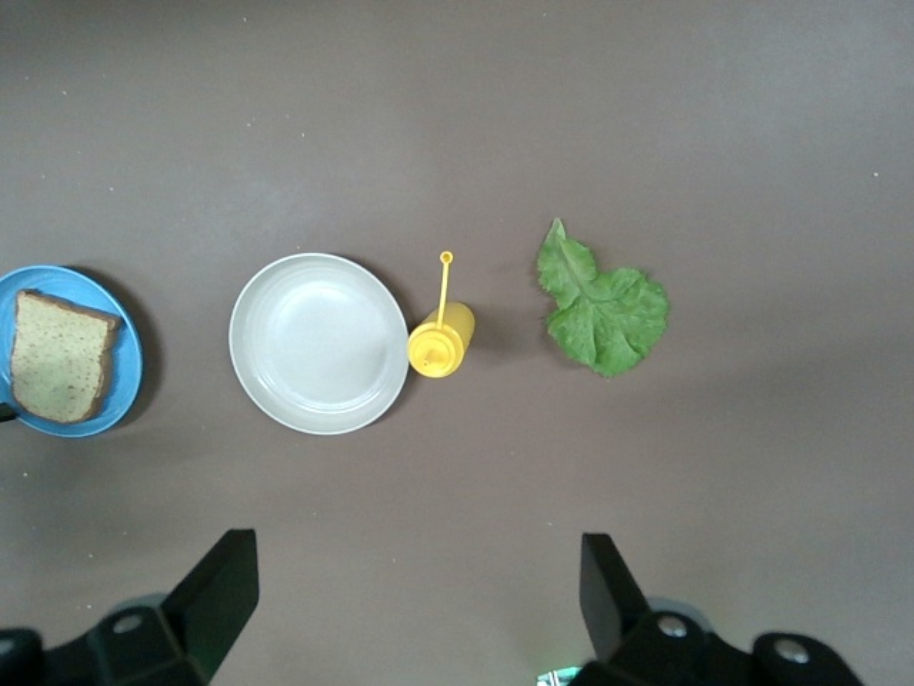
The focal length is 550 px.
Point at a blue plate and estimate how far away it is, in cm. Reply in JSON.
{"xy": [62, 282], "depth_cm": 60.8}
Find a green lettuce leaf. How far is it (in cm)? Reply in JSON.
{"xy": [607, 320], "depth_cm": 57.4}
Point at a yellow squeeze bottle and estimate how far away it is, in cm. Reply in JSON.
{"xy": [439, 342], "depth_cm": 44.6}
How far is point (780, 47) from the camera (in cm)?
51.4
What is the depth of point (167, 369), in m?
0.638
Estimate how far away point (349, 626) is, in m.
0.691
